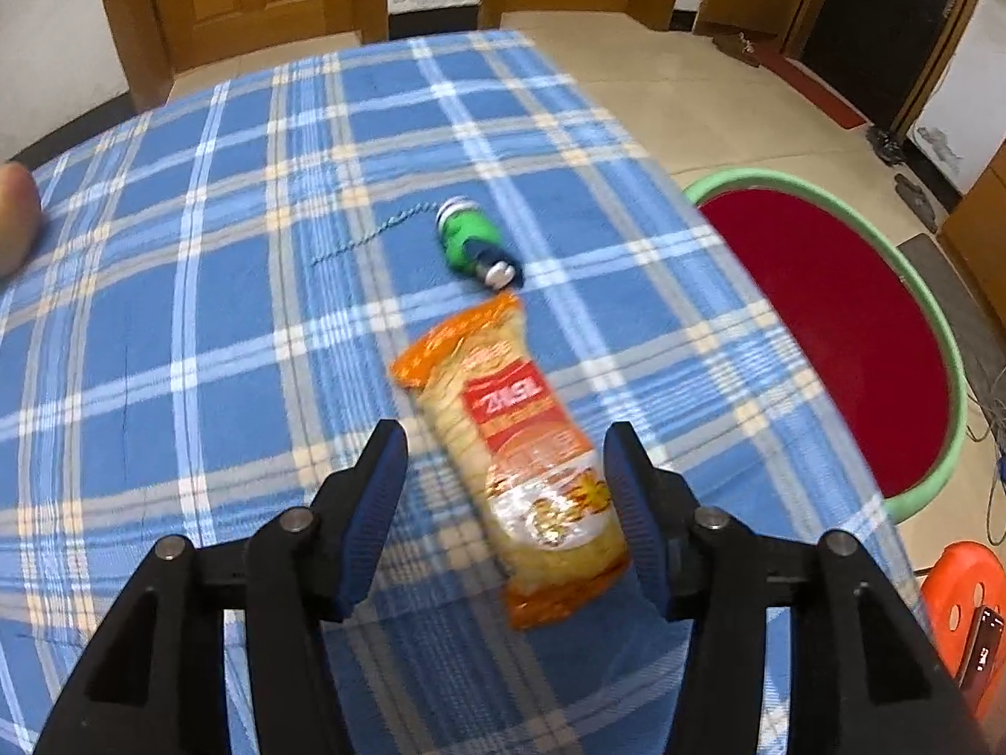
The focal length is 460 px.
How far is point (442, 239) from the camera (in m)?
0.175
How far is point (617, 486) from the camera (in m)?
0.105
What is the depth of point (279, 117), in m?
0.233
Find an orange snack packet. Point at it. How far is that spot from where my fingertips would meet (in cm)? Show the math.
Where the fingertips would meet: pixel (510, 433), depth ≈ 13.1 cm
Orange snack packet: pixel (530, 471), depth ≈ 11.8 cm
Ahead = object depth - fingertip depth = 11.8 - 13.1 = -1.3 cm
Right of the fingertips ≈ 0.5 cm
Down from the fingertips ≈ 0.7 cm
Straight-line distance = sqrt(ahead^2 + right^2 + down^2) = sqrt((-1.3)^2 + 0.5^2 + 0.7^2) = 1.6 cm
